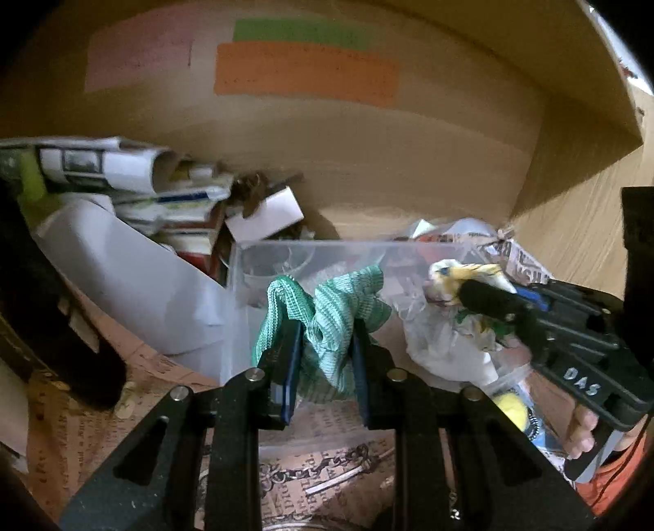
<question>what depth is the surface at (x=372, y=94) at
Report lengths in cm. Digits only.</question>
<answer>23.8</answer>
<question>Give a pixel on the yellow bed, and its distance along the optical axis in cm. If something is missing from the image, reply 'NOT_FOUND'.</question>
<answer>NOT_FOUND</answer>
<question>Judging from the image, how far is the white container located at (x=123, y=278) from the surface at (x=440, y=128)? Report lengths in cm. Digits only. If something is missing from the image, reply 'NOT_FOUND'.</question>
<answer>38.7</answer>
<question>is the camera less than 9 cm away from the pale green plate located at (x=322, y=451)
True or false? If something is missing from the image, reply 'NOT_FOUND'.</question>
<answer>NOT_FOUND</answer>
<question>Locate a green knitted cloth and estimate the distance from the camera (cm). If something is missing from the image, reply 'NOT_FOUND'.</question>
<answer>(x=327, y=311), 11.1 cm</answer>
